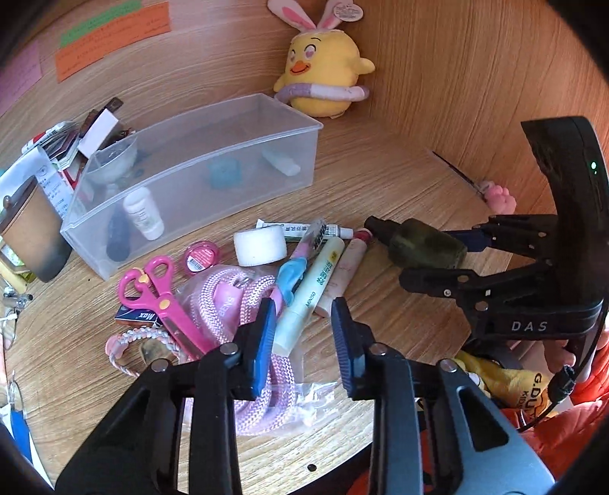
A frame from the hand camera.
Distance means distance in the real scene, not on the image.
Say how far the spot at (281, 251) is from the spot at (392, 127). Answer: Around 35.7 cm.
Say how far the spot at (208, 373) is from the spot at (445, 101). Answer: Around 41.3 cm.
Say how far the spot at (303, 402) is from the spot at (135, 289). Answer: Around 17.1 cm.
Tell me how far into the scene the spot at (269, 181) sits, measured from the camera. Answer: Around 21.9 cm.
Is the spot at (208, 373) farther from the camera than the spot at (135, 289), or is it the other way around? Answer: The spot at (135, 289).
